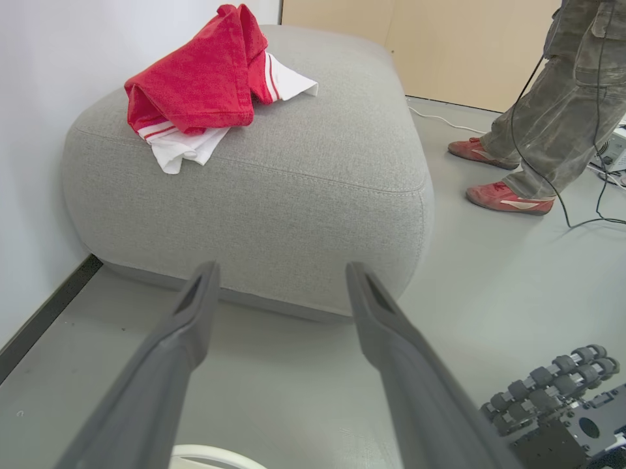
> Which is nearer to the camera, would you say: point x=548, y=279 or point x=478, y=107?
point x=548, y=279
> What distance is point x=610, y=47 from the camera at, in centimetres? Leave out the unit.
72.6
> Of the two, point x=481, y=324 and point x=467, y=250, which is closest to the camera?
point x=481, y=324
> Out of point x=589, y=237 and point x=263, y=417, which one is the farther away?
point x=589, y=237
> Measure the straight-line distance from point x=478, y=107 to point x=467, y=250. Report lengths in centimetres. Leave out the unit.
130.3
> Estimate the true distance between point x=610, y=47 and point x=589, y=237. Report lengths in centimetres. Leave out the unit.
53.5
